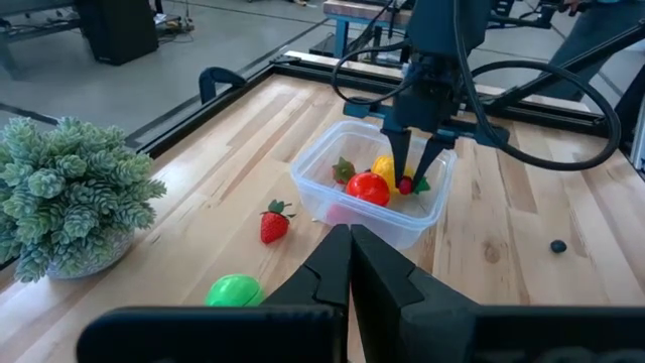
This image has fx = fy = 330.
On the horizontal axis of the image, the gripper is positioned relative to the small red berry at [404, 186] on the left.
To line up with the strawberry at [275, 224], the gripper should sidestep left.
